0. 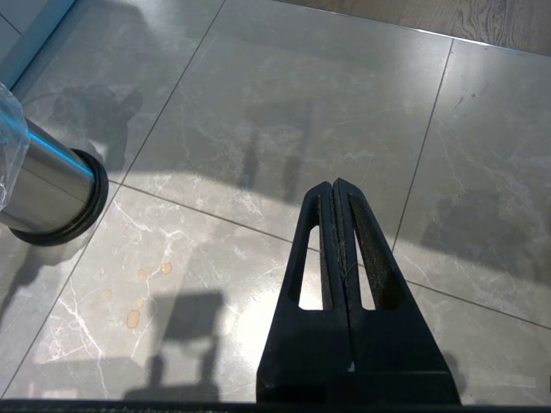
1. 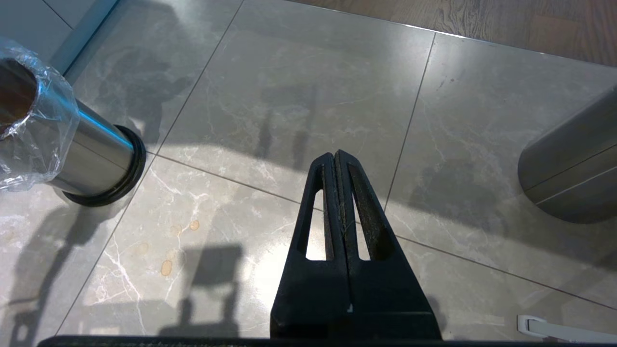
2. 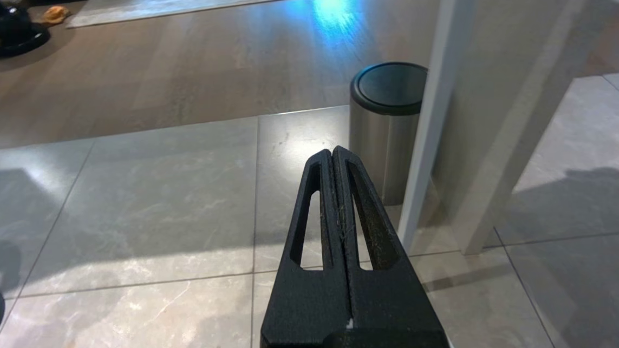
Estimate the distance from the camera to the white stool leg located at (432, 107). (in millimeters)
about 382 mm
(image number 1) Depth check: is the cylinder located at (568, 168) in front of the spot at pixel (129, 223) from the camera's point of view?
yep
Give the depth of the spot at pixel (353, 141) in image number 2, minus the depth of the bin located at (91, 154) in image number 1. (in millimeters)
213 mm
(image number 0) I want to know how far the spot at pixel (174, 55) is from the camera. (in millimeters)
about 948 mm
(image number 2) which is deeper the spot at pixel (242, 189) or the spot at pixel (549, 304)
the spot at pixel (242, 189)
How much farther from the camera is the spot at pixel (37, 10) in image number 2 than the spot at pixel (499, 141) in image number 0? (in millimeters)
1377 mm
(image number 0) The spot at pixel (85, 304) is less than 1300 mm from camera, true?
yep
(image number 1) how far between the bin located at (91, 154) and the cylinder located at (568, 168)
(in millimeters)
about 979 mm
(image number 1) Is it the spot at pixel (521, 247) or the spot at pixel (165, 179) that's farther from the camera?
the spot at pixel (165, 179)
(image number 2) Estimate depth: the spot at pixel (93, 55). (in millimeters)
about 1657 mm
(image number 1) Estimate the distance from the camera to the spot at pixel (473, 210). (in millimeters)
about 697 mm
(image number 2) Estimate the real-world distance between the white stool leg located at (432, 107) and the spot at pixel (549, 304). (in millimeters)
about 636 mm
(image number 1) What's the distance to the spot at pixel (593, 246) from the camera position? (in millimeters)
about 652 mm
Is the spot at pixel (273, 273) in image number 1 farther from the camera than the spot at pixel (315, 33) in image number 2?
nope
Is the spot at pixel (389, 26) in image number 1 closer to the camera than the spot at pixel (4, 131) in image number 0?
nope
